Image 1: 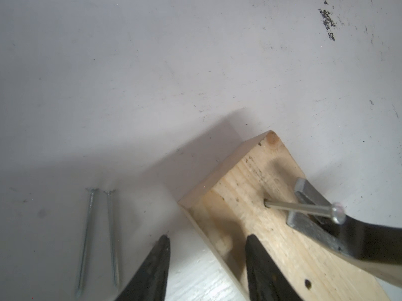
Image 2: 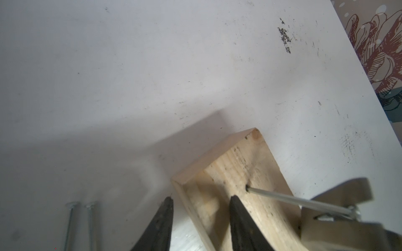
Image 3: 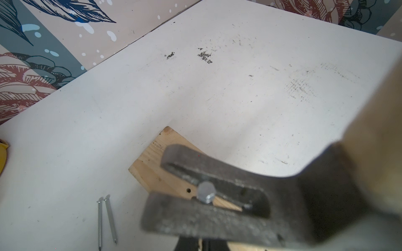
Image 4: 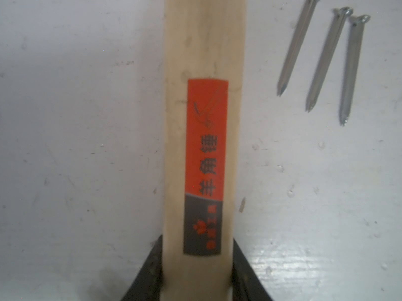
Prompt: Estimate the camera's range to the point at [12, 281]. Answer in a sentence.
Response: Relative to the camera, the point at [12, 281] sits at a depth of 3.8 inches.

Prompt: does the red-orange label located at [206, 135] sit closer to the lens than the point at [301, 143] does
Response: yes

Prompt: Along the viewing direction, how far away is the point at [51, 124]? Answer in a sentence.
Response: The camera depth at the point at [51, 124] is 4.0 inches.

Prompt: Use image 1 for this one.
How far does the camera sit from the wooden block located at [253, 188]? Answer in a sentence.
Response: The camera is separated from the wooden block located at [253, 188] by 4.1 inches.

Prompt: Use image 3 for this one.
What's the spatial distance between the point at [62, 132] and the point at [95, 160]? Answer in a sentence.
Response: In the real scene, the point at [62, 132] and the point at [95, 160] are separated by 4.4 inches, point to point.

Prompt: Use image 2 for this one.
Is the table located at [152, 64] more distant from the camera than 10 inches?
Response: no

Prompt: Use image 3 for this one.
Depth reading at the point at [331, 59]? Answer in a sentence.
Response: The camera is separated from the point at [331, 59] by 11.8 inches.

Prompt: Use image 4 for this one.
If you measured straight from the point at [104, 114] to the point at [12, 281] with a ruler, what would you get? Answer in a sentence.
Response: The point at [104, 114] and the point at [12, 281] are 4.2 inches apart.

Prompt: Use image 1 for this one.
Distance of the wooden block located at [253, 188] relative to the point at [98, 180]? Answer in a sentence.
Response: A string stretched from the point at [98, 180] to the wooden block located at [253, 188] would measure 4.0 inches.

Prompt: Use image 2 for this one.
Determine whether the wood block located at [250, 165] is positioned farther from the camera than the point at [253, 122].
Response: no

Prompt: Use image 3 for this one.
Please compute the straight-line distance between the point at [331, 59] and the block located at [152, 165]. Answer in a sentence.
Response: A straight line from the point at [331, 59] to the block located at [152, 165] would be 15.8 inches long.

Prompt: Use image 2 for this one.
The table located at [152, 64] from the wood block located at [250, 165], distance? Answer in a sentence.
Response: The wood block located at [250, 165] lies at a distance from the table located at [152, 64] of about 4.9 inches.

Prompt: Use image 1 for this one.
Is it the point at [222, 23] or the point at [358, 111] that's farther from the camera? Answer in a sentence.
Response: As for the point at [222, 23] and the point at [358, 111], the farther away is the point at [358, 111].

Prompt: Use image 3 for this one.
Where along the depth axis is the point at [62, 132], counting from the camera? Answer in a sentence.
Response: The point at [62, 132] lies at roughly 11.3 inches from the camera.

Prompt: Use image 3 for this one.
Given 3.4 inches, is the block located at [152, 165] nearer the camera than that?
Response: no

